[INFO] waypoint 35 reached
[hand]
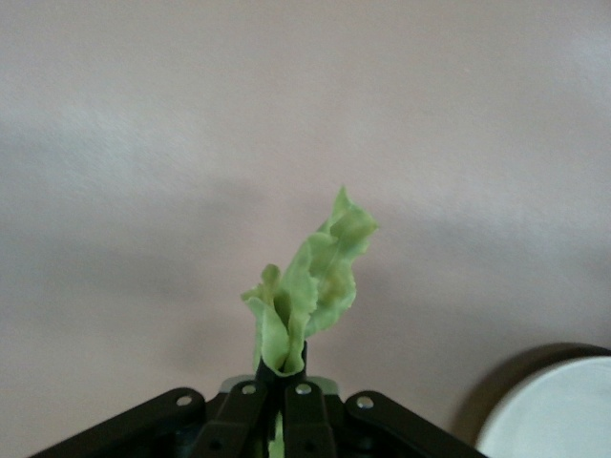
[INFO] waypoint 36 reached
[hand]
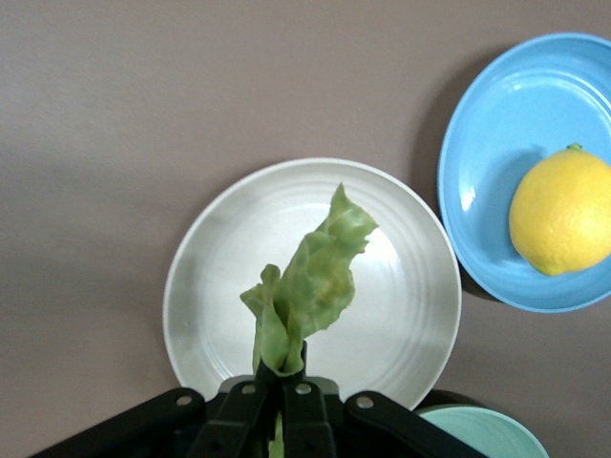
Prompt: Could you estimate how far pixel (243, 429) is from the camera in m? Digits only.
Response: 0.091

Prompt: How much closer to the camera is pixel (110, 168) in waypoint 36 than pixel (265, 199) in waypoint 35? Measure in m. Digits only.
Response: 0.044

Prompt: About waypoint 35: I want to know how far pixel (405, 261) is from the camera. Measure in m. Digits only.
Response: 0.286

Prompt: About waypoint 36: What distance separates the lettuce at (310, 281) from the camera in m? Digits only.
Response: 0.114

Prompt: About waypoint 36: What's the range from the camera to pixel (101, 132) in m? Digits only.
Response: 0.228

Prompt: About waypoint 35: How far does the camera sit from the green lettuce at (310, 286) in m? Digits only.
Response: 0.125

